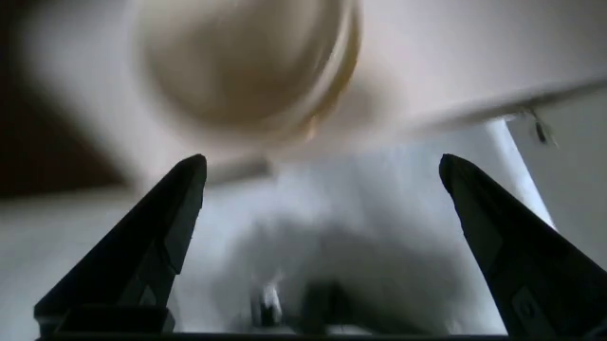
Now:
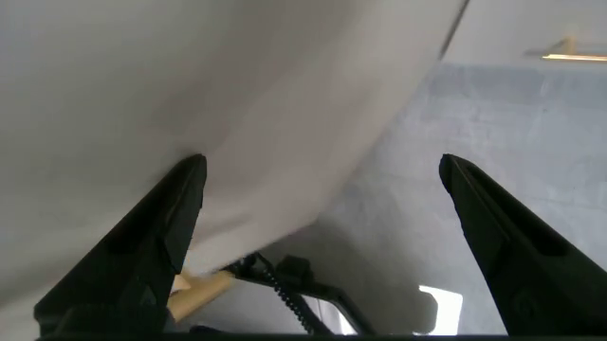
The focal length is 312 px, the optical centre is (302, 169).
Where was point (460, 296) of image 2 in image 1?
out of view
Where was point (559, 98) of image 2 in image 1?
out of view
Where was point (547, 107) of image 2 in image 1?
out of view
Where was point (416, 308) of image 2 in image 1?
out of view
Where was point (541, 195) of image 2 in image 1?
out of view
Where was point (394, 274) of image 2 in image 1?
out of view
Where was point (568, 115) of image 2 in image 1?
out of view
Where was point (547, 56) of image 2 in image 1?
out of view
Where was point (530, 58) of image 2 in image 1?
out of view
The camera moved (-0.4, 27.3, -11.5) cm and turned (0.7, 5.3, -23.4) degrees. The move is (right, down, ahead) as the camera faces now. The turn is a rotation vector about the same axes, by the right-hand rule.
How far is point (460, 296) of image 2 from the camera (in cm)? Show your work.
In image 1: out of view, so can't triangulate
Estimated depth ≈ 65.6 cm
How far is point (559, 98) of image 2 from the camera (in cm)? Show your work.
In image 1: out of view, so can't triangulate
Estimated depth ≈ 63.5 cm
